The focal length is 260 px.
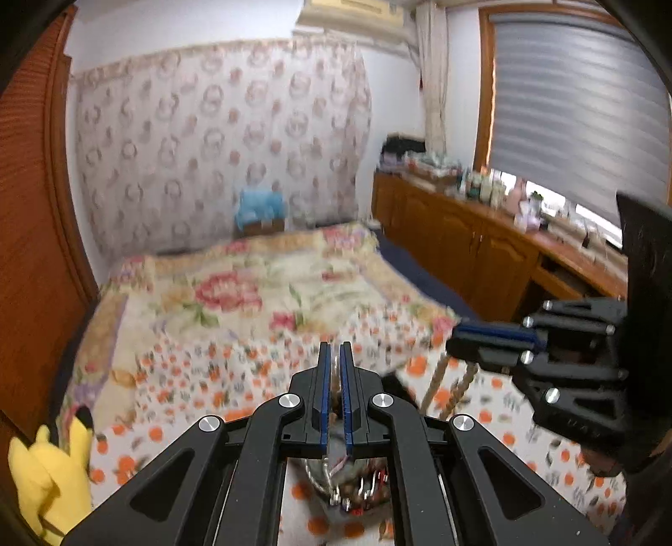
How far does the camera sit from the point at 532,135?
110.9 cm

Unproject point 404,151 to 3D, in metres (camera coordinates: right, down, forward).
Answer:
(0.536, -1.049, 1.778)

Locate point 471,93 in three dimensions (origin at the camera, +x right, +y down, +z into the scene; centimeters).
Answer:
(102.1, -145.0, 134.2)

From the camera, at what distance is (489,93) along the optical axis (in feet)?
4.039

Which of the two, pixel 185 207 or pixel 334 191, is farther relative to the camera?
pixel 334 191

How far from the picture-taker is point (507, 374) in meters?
0.106

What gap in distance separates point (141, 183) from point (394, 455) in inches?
80.57

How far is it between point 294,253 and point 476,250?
40.19 inches

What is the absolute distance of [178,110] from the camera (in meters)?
1.205

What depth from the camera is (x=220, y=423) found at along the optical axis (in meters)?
0.065

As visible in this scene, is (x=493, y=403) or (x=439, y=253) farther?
(x=439, y=253)

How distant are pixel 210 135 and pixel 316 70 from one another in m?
0.911

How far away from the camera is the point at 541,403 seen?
0.077 metres

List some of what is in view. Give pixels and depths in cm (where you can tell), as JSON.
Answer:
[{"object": "pearl strands", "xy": [459, 395]}, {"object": "yellow plush toy", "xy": [45, 474]}, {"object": "wooden cabinet", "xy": [482, 243], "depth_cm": 127.7}]

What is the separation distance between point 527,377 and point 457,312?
0.878 meters

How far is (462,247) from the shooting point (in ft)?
4.675

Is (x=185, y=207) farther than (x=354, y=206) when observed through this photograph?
No

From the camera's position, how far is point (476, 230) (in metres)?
1.312
